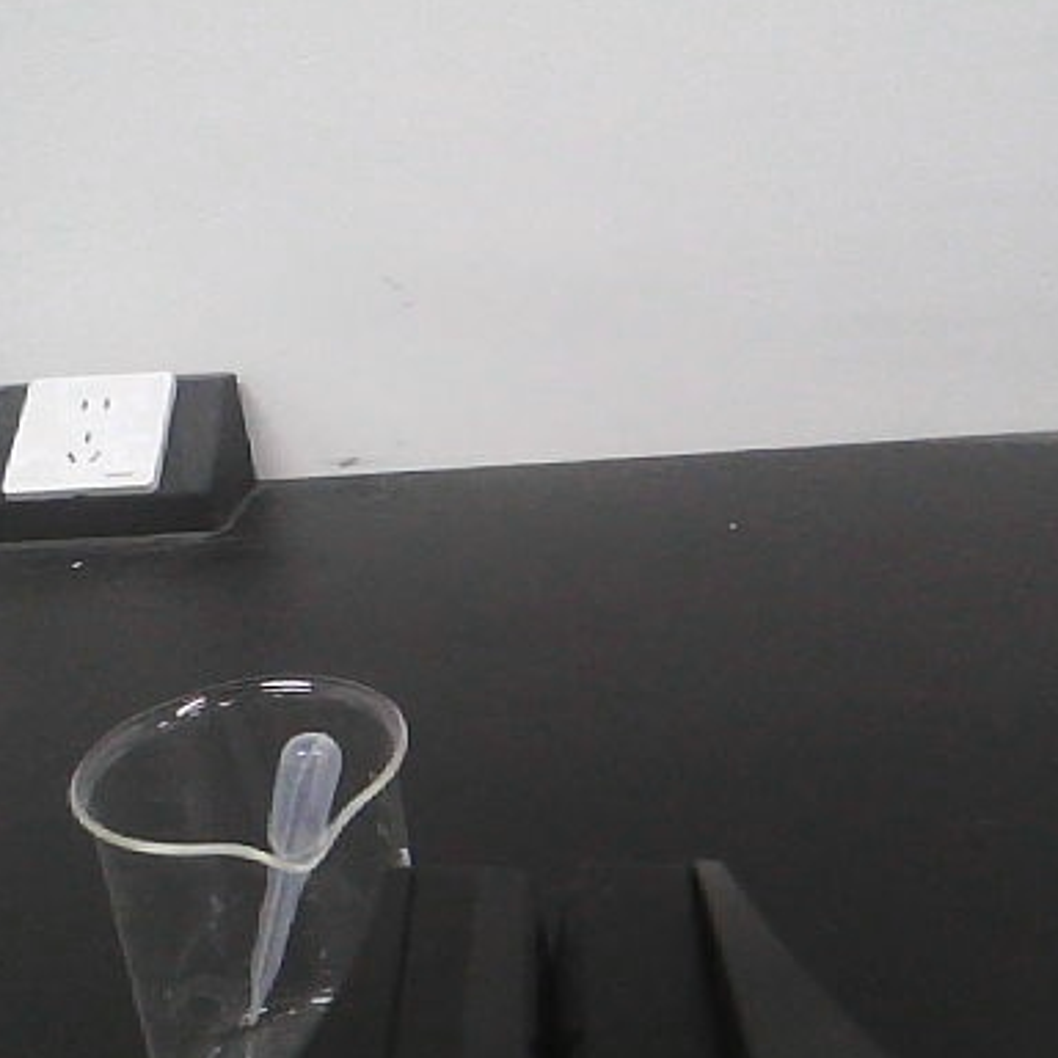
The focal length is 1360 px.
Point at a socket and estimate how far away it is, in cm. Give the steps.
Position in the image: (95, 453)
Opposite edges: (16, 437), (167, 432)
Size in the image = √((167 - 16)² + (437 - 432)²) = 151 px
True size ≈ 8.7 cm
Distance = focal length × true size / size in the image = 1360 × 8.7 / 151 = 78.4 cm
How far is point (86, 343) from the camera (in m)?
0.808
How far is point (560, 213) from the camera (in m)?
0.769
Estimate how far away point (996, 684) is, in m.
0.518
